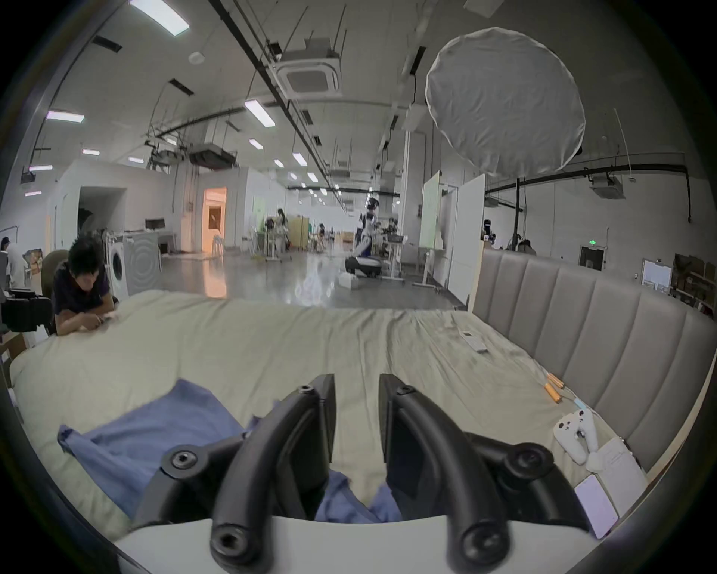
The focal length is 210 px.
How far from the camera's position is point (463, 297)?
263.9cm

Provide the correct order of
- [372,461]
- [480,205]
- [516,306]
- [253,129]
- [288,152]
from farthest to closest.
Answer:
1. [288,152]
2. [253,129]
3. [480,205]
4. [516,306]
5. [372,461]

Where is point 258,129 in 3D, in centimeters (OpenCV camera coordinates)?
(-323.2, -509.9, 508.0)

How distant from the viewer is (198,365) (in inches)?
17.02

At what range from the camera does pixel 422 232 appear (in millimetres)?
4180

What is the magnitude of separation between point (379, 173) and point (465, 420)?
763.3cm

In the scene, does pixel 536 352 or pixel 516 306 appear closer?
pixel 536 352

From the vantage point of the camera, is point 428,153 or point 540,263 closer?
point 540,263

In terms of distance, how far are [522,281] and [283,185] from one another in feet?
25.764

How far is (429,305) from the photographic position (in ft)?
8.985

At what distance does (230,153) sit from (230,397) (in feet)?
25.368

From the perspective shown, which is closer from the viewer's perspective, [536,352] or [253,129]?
[536,352]

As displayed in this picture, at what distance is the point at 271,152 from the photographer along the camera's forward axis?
6.049 metres

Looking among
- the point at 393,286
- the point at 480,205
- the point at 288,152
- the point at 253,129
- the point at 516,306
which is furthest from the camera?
the point at 288,152

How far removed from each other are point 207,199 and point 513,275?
8.184m

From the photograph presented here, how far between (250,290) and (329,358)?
9.008 ft

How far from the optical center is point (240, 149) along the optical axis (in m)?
5.504

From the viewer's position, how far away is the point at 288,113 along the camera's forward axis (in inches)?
139.14

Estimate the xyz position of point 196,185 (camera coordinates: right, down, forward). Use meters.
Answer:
(-5.681, -3.557, 5.404)

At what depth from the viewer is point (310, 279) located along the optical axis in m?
3.736

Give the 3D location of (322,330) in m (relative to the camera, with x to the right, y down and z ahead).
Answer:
(-0.132, 0.153, 0.743)

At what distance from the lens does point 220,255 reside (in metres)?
5.436

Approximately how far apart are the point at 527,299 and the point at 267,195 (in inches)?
312.38
